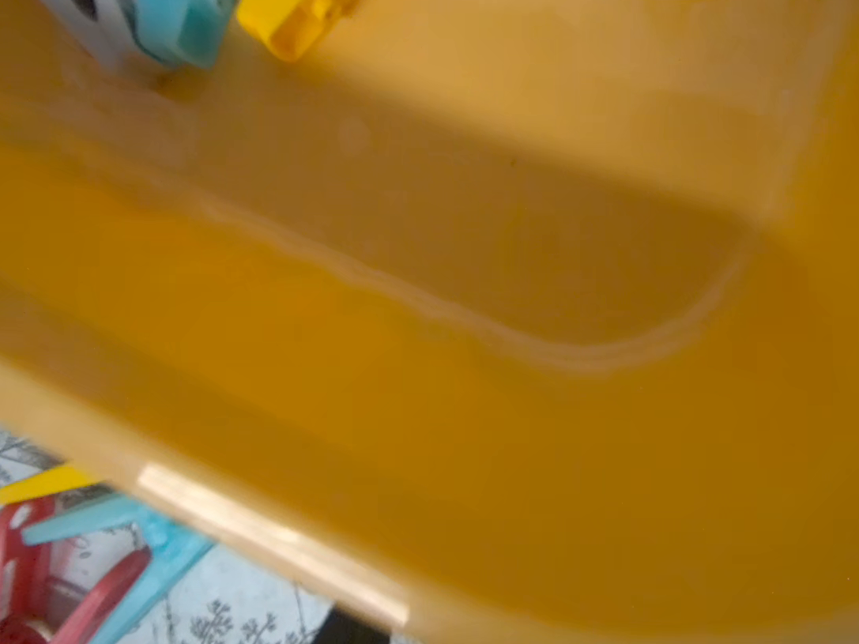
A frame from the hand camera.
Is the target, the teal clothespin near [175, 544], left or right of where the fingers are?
Left, that's it.
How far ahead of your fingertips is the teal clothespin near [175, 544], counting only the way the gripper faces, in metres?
0.014 metres.
